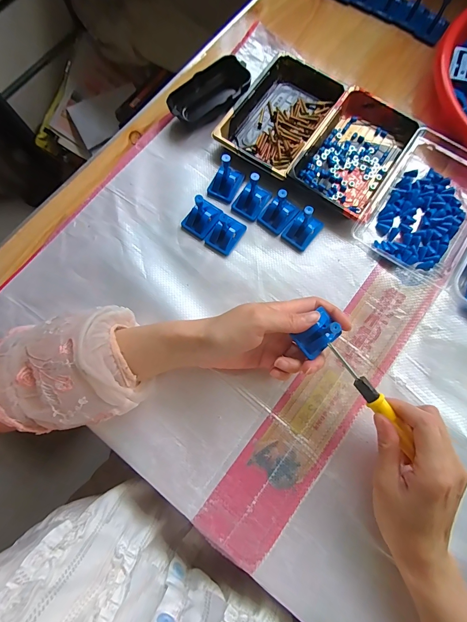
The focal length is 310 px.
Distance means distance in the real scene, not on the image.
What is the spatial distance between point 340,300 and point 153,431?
250mm

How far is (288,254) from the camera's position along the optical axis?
0.37 metres

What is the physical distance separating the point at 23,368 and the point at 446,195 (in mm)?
495

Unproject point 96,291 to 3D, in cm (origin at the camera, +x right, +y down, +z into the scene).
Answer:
(-15.7, -2.2, 36.4)

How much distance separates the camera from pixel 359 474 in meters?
0.31

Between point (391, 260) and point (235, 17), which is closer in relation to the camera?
point (391, 260)

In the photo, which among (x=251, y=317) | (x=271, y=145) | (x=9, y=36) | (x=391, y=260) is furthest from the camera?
(x=9, y=36)

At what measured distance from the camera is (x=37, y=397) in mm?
275

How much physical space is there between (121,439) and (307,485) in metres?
0.20

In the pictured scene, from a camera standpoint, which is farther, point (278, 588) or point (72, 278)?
point (72, 278)

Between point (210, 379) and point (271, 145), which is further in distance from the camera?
point (271, 145)

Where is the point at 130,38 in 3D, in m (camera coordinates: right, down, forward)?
(-0.293, -0.775, 0.905)

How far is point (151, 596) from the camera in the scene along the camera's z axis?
0.29 m

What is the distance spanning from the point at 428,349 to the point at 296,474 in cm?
19.7

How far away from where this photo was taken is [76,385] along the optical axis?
0.881 feet

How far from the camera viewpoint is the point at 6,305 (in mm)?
371

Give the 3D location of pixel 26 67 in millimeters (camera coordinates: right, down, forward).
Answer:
(-586, -690, 913)

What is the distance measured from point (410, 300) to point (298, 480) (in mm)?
232

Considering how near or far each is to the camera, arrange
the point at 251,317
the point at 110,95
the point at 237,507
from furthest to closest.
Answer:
the point at 110,95, the point at 237,507, the point at 251,317

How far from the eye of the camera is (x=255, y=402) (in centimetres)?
32.9

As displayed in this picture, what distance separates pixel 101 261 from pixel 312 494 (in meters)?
0.34

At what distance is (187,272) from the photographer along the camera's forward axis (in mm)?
371

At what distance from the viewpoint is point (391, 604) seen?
0.28 m
